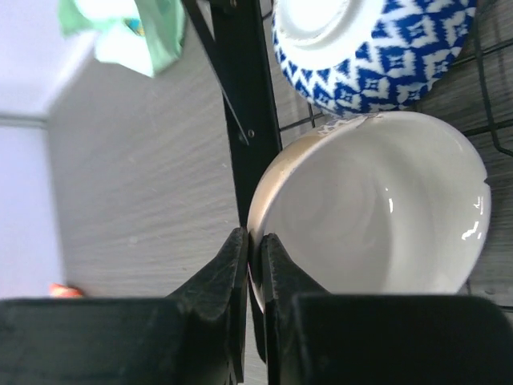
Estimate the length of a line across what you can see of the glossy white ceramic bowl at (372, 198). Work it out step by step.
Actual size ≈ 10.7 cm
Edge pixels: (252, 202), (490, 202)
Apparent size = 490 - 252 = 238 px
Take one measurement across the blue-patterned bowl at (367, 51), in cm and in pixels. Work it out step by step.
Actual size ≈ 9.4 cm
Edge pixels: (277, 57), (454, 57)
Apparent size = 454 - 277 = 177 px
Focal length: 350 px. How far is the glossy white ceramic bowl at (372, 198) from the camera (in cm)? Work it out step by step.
Distance from the camera = focal length × actual size / apparent size = 350 × 10.7 / 238 = 15.7 cm
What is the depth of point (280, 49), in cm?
20.1
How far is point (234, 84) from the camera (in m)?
0.237
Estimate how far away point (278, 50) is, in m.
0.205
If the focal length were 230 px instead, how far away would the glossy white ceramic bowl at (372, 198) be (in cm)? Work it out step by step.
Distance from the camera = focal length × actual size / apparent size = 230 × 10.7 / 238 = 10.3 cm
